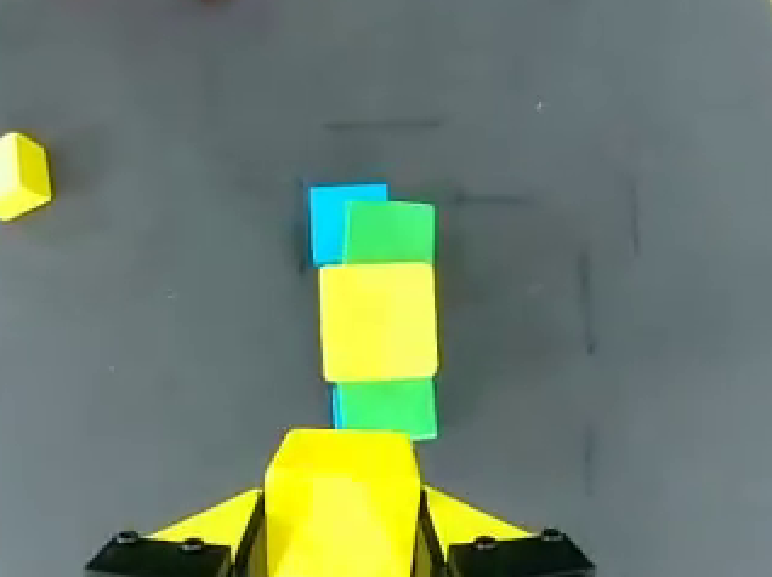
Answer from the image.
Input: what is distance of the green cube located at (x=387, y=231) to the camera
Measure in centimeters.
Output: 16.3 centimeters
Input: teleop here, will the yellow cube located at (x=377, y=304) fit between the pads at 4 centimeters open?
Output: yes
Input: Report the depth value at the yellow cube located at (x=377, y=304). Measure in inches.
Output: 5.2 inches
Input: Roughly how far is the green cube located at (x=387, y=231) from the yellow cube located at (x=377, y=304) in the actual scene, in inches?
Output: 1.6 inches
